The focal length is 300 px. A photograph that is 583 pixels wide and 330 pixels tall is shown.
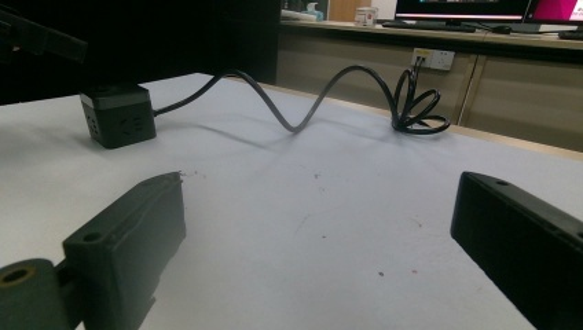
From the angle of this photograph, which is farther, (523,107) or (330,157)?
(523,107)

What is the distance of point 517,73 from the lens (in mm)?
1161

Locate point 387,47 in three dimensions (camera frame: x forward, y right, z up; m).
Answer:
(1.382, 0.450, 0.550)

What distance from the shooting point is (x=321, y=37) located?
5.080 feet

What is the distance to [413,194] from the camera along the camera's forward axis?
0.269 metres

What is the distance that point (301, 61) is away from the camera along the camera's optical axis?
5.456 feet

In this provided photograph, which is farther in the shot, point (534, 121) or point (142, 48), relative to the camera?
point (534, 121)

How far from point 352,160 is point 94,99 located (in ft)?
0.910

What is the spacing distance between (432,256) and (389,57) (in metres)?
1.367

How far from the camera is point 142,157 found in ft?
1.033

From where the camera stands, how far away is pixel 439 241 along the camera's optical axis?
21.6 cm

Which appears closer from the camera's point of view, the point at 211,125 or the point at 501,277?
the point at 501,277

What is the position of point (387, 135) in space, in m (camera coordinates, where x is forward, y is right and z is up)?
(0.389, 0.126, 0.040)

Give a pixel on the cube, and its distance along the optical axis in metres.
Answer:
(117,114), 0.319 metres

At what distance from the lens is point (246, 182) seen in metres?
0.280

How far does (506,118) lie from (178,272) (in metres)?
1.457

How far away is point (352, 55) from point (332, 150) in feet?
4.233

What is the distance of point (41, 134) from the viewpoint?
360mm
